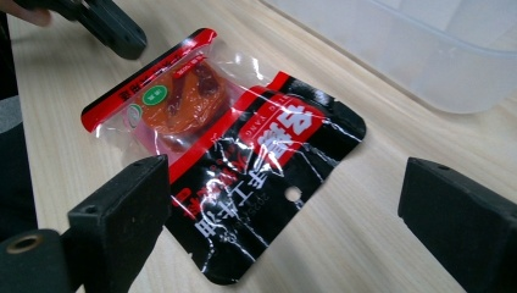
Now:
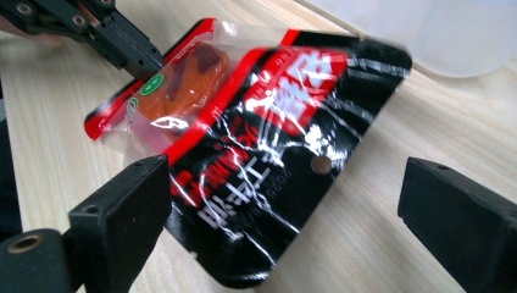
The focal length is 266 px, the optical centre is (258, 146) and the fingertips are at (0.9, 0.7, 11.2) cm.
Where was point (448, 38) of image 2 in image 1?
[448, 79]
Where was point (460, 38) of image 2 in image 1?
[459, 80]
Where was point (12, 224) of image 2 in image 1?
[13, 227]
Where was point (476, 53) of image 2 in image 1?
[473, 93]
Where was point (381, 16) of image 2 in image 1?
[388, 54]
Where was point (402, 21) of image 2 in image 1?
[409, 60]
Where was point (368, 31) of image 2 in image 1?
[376, 65]
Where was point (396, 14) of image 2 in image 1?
[403, 54]
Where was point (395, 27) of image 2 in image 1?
[402, 65]
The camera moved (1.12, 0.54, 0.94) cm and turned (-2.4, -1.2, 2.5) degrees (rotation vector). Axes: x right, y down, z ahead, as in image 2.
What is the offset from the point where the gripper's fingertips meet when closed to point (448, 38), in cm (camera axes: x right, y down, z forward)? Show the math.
In image 1: (448, 79)
Lens distortion: small
Corrected for the turn = (448, 79) rotated by (2.4, 1.2, -2.5) degrees = (456, 57)
Disparity in y = 57 - 38 = 19 px
Pixels from centre = 57 - 146 = -89 px
Depth = (focal length * move down - pixels from centre * move ahead) / disparity = (266 * 0.54 - (-89) * 0.94) / 19 = (143.64 - (-83.66)) / 19 = 227.3 / 19 = 12.0 cm
Right of the camera = (x - centre x) * depth / focal length = (448 - 258) * 12.0 / 266 = 8.6 cm
Down from the camera = (y - centre y) * depth / focal length = (38 - 146) * 12.0 / 266 = -4.9 cm
Offset = (right, down, depth) - fingertips = (8.6, -4.9, 12.0) - (0.9, 0.7, 11.2) = (7.7, -5.6, 0.8) cm
Would the fingertips close on that exact spot? no
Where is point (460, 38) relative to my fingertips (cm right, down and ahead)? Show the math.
In image 1: (459, 80)
Lens distortion: small
Corrected for the turn = (459, 80) rotated by (2.4, 1.2, -2.5) degrees = (467, 58)
Disparity in y = 58 - 38 = 20 px
Pixels from centre = 58 - 146 = -88 px
Depth = (focal length * move down - pixels from centre * move ahead) / disparity = (266 * 0.54 - (-88) * 0.94) / 20 = (143.64 - (-82.72)) / 20 = 226.36 / 20 = 11.3 cm
Right of the camera = (x - centre x) * depth / focal length = (460 - 258) * 11.3 / 266 = 8.6 cm
Down from the camera = (y - centre y) * depth / focal length = (38 - 146) * 11.3 / 266 = -4.6 cm
Offset = (right, down, depth) - fingertips = (8.6, -4.6, 11.3) - (0.9, 0.7, 11.2) = (7.7, -5.3, 0.1) cm
Would the fingertips close on that exact spot? no
